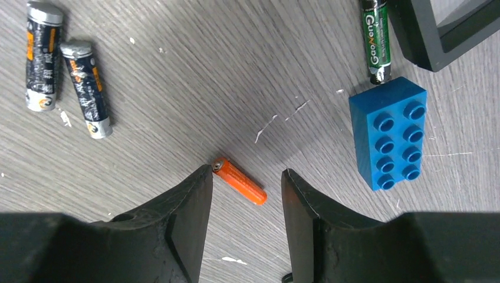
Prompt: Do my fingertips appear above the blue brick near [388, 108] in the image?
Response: No.

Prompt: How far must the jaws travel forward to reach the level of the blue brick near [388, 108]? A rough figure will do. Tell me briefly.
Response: Approximately 11mm.

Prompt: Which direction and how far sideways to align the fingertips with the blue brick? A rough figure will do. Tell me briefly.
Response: Close to 71mm to the right.

